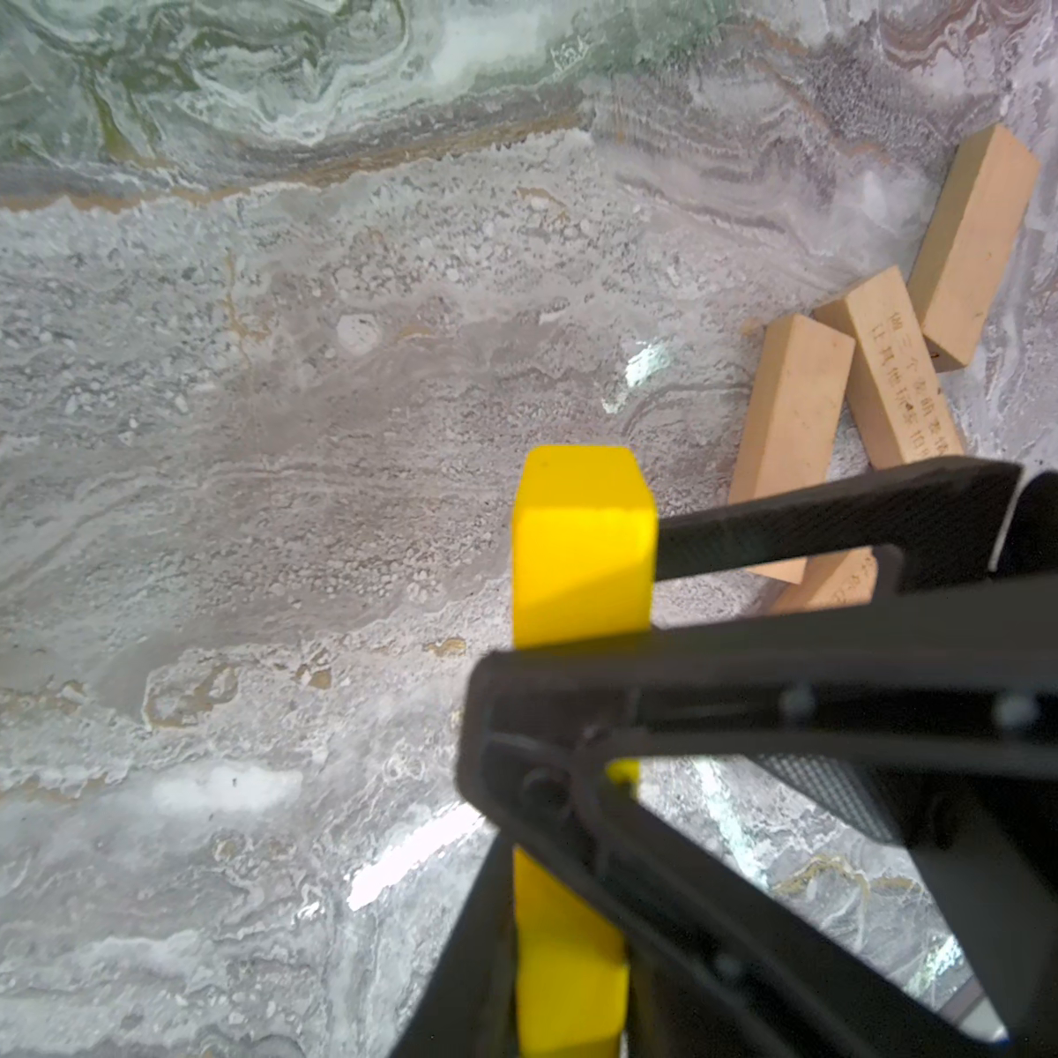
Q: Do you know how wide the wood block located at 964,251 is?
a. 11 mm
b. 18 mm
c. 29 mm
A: c. 29 mm
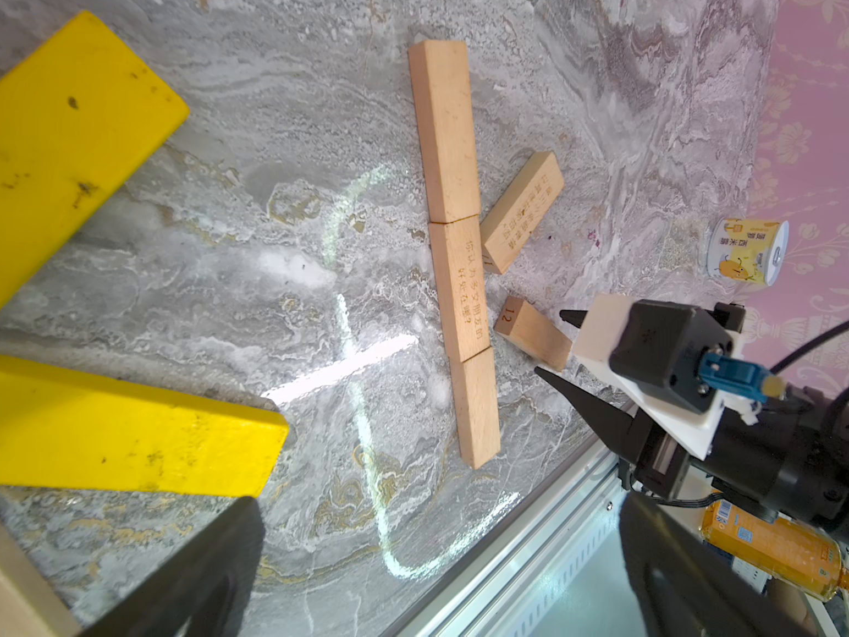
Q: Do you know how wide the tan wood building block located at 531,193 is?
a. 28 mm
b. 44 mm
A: a. 28 mm
